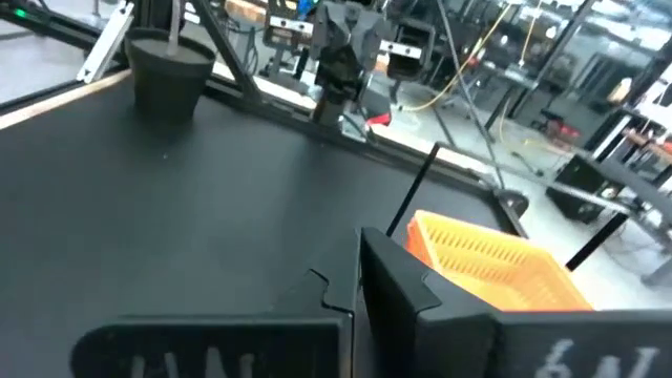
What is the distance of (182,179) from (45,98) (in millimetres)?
227

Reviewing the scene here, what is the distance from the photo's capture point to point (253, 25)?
153.6cm

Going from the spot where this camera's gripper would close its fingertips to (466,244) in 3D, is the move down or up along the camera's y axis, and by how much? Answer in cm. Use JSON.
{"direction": "down", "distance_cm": 3.7}

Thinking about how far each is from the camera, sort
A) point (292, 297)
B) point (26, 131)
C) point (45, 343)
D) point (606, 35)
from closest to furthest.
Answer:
1. point (292, 297)
2. point (45, 343)
3. point (26, 131)
4. point (606, 35)

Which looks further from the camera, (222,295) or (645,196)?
(645,196)

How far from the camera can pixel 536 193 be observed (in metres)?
3.101

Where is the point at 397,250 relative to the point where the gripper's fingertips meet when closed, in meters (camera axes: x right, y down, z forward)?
(0.005, -0.003, -0.022)

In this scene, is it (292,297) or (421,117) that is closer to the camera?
(292,297)

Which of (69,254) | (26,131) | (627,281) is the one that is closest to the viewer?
(69,254)

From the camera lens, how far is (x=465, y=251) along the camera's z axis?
34.0 cm

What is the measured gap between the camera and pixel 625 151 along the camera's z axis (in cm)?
308.5

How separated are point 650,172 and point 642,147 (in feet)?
0.900

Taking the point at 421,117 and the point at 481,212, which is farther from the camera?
the point at 421,117

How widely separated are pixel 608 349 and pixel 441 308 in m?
0.027

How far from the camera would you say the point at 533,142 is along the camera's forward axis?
4.007 meters

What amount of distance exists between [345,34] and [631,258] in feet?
10.733

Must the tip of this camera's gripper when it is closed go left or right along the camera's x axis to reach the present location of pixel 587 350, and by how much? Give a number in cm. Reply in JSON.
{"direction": "right", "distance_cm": 1.6}

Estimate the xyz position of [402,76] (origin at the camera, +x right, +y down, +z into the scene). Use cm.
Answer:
(7.9, -13.1, 40.1)

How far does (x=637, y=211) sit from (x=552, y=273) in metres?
3.400

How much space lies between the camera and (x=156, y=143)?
0.450 m

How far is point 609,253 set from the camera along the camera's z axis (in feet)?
8.472

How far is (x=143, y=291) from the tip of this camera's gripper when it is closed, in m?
0.246

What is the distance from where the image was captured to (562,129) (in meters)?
3.895

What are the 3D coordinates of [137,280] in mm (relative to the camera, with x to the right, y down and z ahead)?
(-164, 77, 282)

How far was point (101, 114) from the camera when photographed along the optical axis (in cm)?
45.9

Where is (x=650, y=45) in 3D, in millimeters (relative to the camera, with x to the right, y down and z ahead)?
(3225, -1450, 3477)

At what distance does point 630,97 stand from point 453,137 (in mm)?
1625
